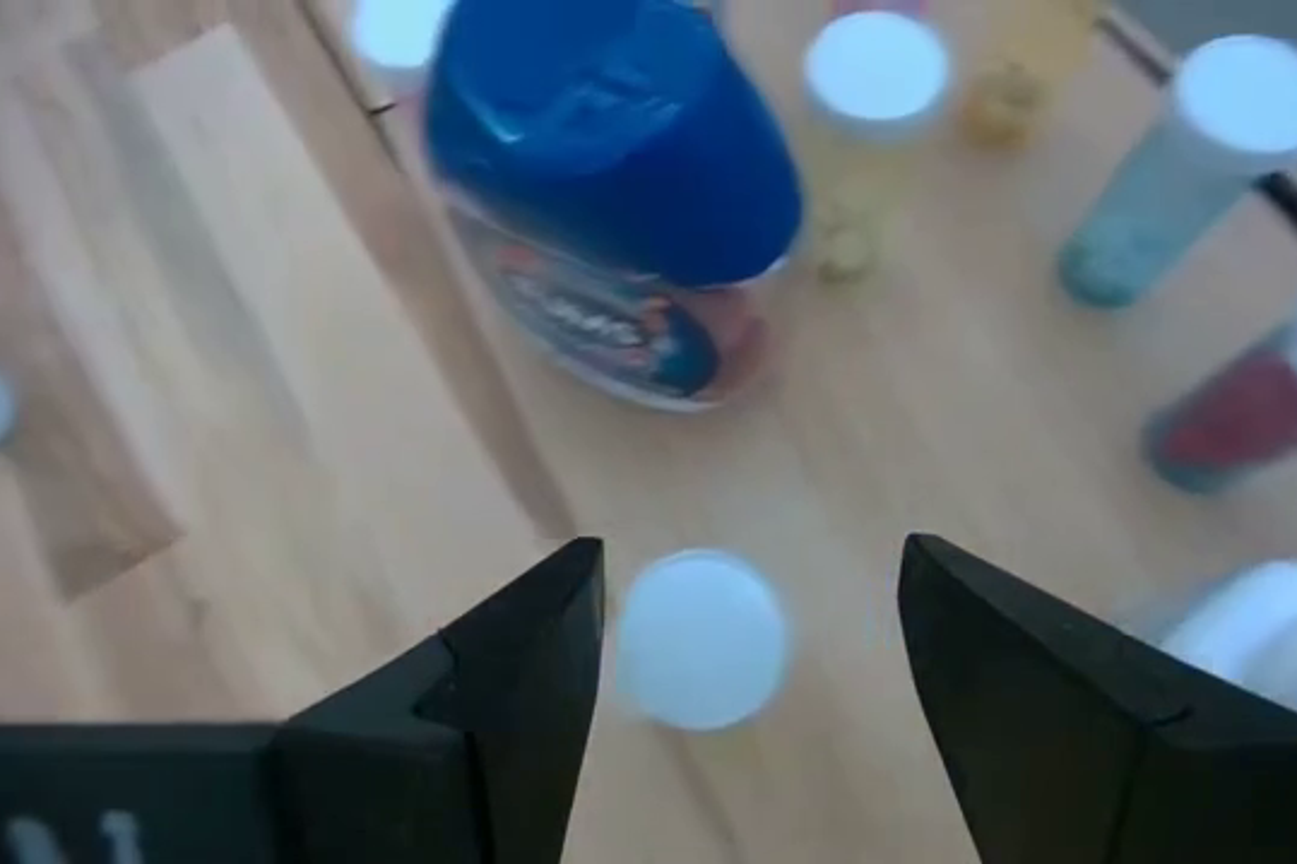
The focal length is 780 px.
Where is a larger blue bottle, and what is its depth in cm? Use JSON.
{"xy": [614, 167], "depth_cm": 11.1}
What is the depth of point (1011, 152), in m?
0.212
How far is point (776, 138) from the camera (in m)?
0.125
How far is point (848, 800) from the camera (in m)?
0.164
